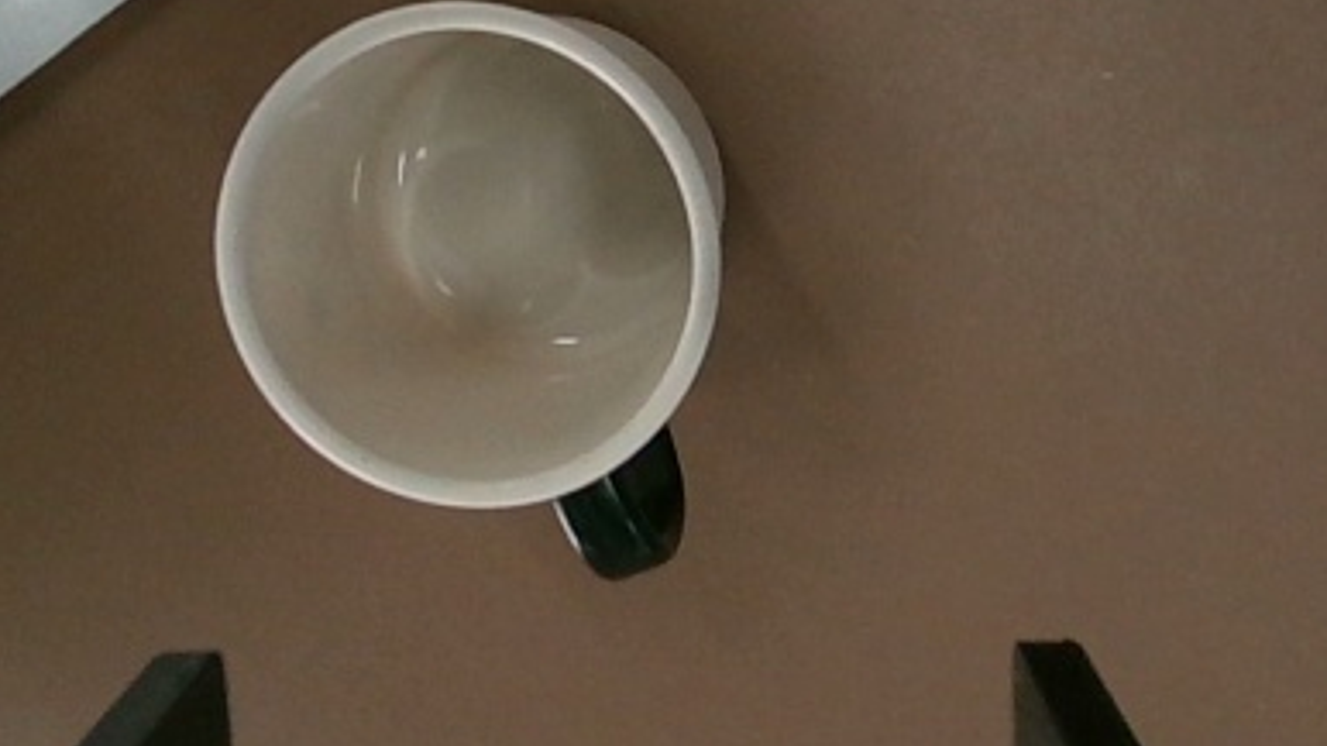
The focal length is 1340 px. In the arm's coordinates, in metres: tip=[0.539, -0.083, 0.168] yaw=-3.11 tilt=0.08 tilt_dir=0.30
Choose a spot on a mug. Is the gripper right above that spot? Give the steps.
Mug: at (472, 201)
Where the gripper would land: (715, 325)
Offset right in the picture ≈ -0.060 m
Offset up in the picture ≈ 0.032 m
Picture right, in the arm's axes = (cos(yaw), sin(yaw)) = (cos(-3.11), sin(-3.11)) = (-1.000, -0.032)
Picture up, in the arm's axes = (-sin(yaw), cos(yaw)) = (0.032, -1.000)
Move = offset right × picture right + offset up × picture up = -0.060 × (-1.000, -0.032) + 0.032 × (0.032, -1.000) = (0.061, -0.030) m
Goal = tip + move = (0.539, -0.083) + (0.061, -0.030) = (0.600, -0.113) m
Distance to move = √(0.061² + (-0.030)²) = 0.068 m
Lined up (within 0.02 m)? 0.068 ≥ 0.02, so no
